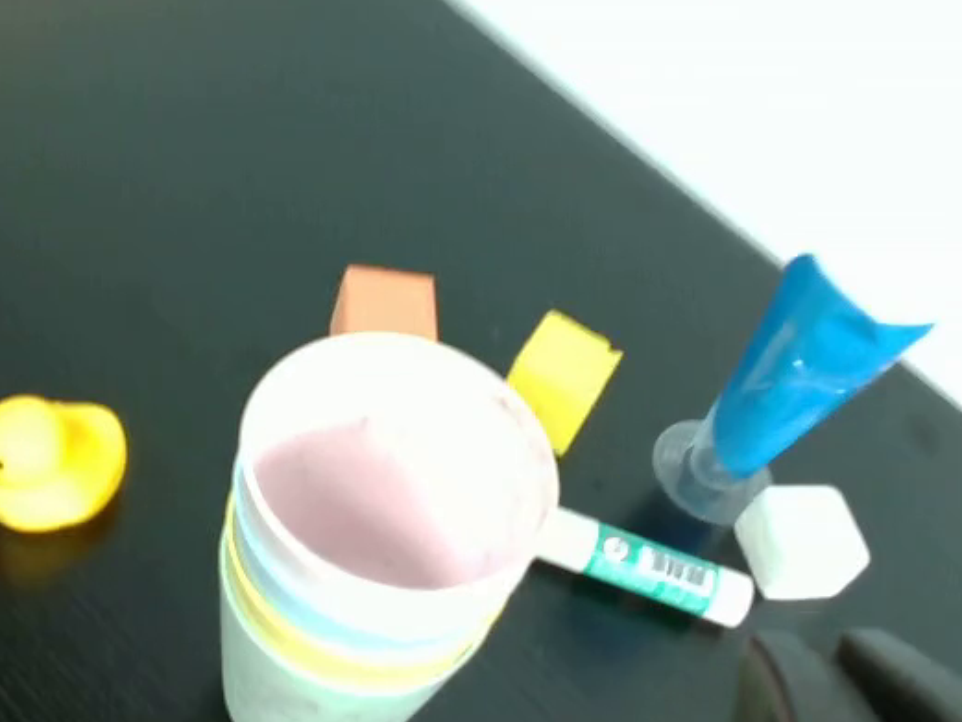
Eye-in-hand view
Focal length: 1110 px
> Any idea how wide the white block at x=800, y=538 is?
4.4 cm
